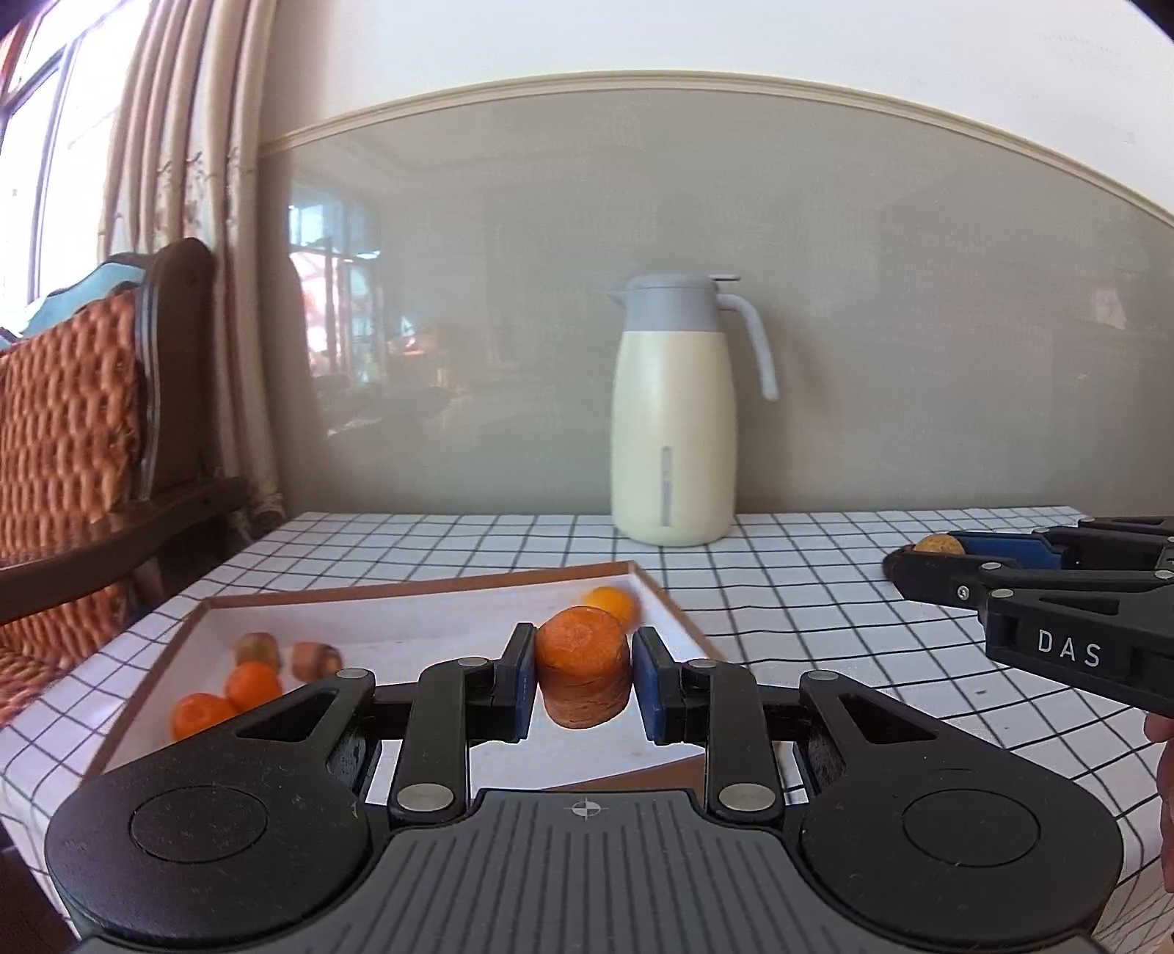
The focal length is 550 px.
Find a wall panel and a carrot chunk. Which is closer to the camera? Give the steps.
Wall panel: pixel (918, 294), depth ≈ 58.9 cm
Carrot chunk: pixel (584, 672), depth ≈ 13.0 cm
Depths: 13.0 < 58.9
Closer to the camera: carrot chunk
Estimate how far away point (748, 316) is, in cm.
51.0
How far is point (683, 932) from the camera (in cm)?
4.0
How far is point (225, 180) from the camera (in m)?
0.560
